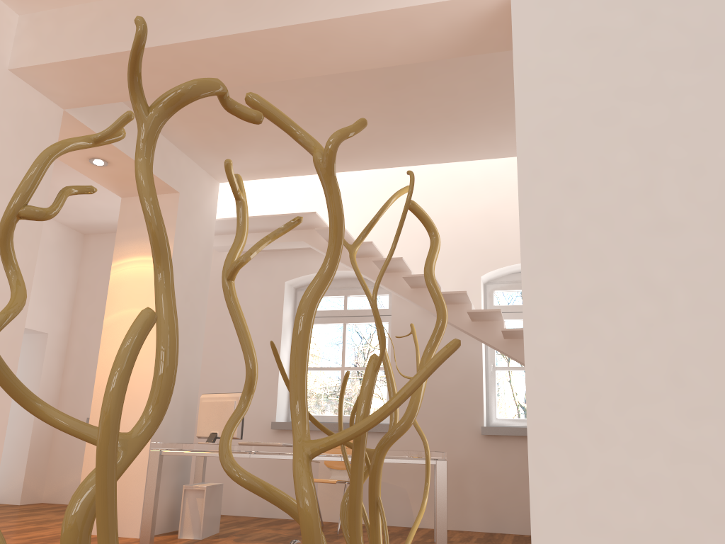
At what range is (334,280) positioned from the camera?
7.67 meters

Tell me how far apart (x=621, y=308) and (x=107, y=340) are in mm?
5893

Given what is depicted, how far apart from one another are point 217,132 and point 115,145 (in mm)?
907

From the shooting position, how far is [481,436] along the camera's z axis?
6388 millimetres

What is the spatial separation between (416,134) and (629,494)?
5371 millimetres

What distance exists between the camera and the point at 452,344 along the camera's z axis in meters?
0.51

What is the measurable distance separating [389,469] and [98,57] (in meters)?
4.72

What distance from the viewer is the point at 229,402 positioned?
518 centimetres

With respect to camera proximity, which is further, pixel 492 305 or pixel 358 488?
pixel 492 305

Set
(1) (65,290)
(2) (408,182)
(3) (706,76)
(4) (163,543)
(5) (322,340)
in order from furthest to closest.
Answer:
(5) (322,340) → (1) (65,290) → (2) (408,182) → (4) (163,543) → (3) (706,76)

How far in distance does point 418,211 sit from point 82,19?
157 inches

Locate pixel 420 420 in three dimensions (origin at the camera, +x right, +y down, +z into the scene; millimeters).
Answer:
(606, 1558, 6596)

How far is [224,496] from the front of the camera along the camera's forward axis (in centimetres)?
694

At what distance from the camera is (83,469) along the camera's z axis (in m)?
5.34

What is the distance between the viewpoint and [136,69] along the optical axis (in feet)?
1.58

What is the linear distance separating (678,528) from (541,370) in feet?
0.26

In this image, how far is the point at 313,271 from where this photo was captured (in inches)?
291

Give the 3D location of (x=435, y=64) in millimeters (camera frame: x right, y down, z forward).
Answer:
(520, -1469, 4454)

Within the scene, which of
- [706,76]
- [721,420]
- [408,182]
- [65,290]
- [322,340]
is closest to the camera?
[721,420]

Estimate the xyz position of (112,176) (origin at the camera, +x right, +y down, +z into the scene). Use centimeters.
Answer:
(-220, -84, 553)

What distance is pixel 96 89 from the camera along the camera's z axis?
4.16 meters

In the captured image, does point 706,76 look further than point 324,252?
No

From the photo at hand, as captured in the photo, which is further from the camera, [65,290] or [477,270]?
[65,290]
